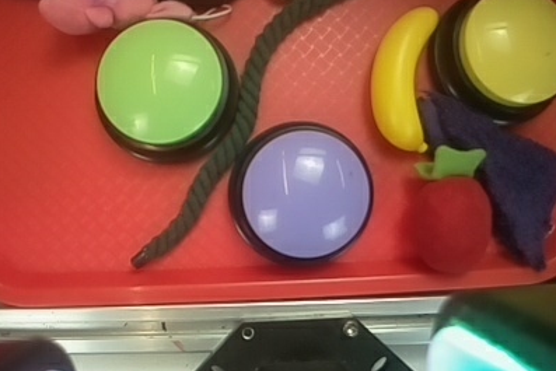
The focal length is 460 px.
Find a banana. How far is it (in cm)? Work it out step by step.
Pixel: (397, 77)
Opposite edges: (393, 146), (408, 12)
Size in the image = sqrt((408 - 393)^2 + (146 - 12)^2) = 135 px
Physical size ≈ 8.4 cm
Distance = focal length * physical size / size in the image = 460 * 8.4 / 135 = 28.6 cm
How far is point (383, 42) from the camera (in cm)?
27.9
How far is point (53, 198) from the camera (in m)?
0.291
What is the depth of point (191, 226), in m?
0.285
